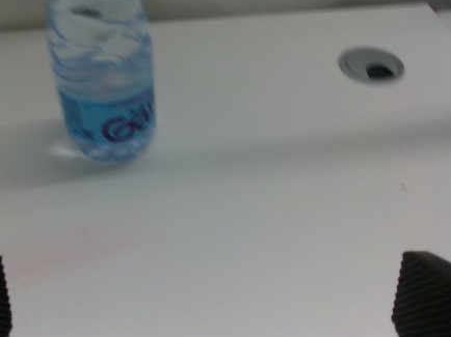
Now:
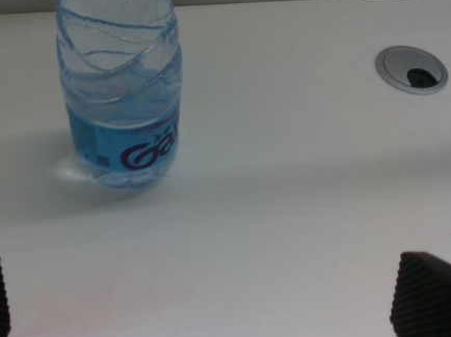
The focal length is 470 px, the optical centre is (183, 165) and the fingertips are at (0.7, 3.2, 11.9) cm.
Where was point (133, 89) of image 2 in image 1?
[110, 70]
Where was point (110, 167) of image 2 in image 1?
[94, 140]
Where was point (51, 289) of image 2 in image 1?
[40, 239]
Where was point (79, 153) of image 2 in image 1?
[69, 131]
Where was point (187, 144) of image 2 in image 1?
[165, 127]
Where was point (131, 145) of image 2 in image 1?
[110, 118]
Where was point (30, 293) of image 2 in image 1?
[22, 242]
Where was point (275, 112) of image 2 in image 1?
[245, 101]
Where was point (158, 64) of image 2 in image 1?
[130, 50]
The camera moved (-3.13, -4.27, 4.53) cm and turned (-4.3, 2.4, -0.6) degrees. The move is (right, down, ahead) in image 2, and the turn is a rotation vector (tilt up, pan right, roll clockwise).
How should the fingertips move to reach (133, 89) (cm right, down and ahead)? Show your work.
Same point in image 1: (110, 70)
Lens distortion: small
Corrected for the turn = (110, 70) rotated by (4.3, -2.4, 0.6) degrees = (89, 31)
Shift in y = 31 - 89 = -58 px
Pixels from centre = 31 - 165 = -134 px
Depth = (focal length * move down - pixels from centre * move ahead) / shift = (470 * (-4.27) - (-134) * 4.53) / (-58) = (-2006.9 - (-607.02)) / (-58) = -1399.88 / (-58) = 24.1 cm
Right of the camera = (x - centre x) * depth / focal length = (133 - 183) * 24.1 / 470 = -2.6 cm
Down from the camera = (y - centre y) * depth / focal length = (89 - 165) * 24.1 / 470 = -3.9 cm
From the fingertips = (right, down, depth) - fingertips = (-2.6, -3.9, 24.1) - (0.7, 3.2, 11.9) = (-3.3, -7.1, 12.2) cm
Between the fingers? no
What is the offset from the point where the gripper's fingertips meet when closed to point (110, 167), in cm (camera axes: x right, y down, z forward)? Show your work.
Same point in image 1: (94, 140)
Lens distortion: small
Corrected for the turn = (94, 140) rotated by (4.3, -2.4, 0.6) degrees = (73, 103)
Shift in y = 103 - 167 = -64 px
Pixels from centre = 103 - 165 = -62 px
Depth = (focal length * move down - pixels from centre * move ahead) / shift = (470 * (-4.27) - (-62) * 4.53) / (-64) = (-2006.9 - (-280.86)) / (-64) = -1726.04 / (-64) = 27.0 cm
Right of the camera = (x - centre x) * depth / focal length = (110 - 183) * 27.0 / 470 = -4.2 cm
Down from the camera = (y - centre y) * depth / focal length = (167 - 165) * 27.0 / 470 = 0.1 cm
From the fingertips = (right, down, depth) - fingertips = (-4.2, 0.1, 27.0) - (0.7, 3.2, 11.9) = (-4.9, -3.1, 15.1) cm
Between the fingers? no
